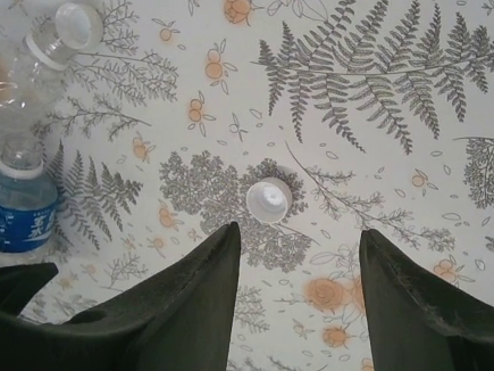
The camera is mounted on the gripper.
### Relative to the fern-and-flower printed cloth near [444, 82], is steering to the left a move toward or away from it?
Away from

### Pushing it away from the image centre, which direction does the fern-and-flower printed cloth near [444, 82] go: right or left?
Right

